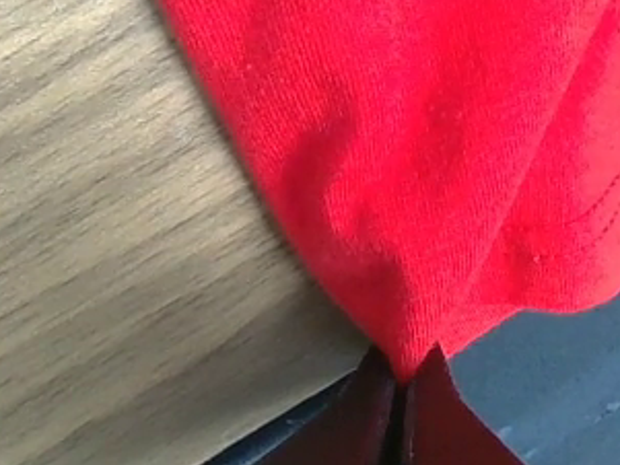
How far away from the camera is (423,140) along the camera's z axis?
0.113 meters

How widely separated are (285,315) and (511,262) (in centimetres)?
3.9

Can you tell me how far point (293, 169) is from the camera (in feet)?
0.366

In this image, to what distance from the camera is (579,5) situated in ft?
0.345

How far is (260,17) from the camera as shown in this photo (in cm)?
9.8

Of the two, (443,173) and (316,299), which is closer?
(443,173)

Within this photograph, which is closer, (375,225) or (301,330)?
(375,225)

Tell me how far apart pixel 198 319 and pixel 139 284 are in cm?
1.2

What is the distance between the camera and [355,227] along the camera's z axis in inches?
4.54

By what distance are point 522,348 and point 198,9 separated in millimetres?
108

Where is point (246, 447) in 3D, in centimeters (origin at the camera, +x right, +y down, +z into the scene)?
(-1.1, 4.0, 15.1)

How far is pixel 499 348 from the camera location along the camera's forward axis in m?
0.167

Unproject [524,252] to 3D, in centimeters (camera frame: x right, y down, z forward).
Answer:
(3.6, 0.3, 13.2)

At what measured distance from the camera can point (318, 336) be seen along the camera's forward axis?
0.141m

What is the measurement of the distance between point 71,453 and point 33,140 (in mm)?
56

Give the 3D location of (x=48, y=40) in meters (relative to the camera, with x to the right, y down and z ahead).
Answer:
(-0.028, -0.021, 0.094)

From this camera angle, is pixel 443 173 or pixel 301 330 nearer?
pixel 443 173

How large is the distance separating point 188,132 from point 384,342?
4.5cm

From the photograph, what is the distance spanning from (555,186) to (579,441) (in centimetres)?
10.7

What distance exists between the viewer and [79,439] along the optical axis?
0.132 meters

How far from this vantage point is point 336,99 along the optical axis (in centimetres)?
10.5
